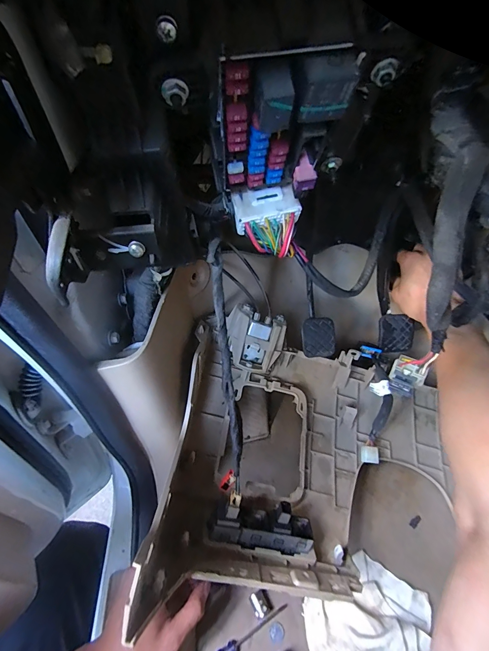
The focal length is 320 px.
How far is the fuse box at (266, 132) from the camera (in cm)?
21.3
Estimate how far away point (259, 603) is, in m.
0.407
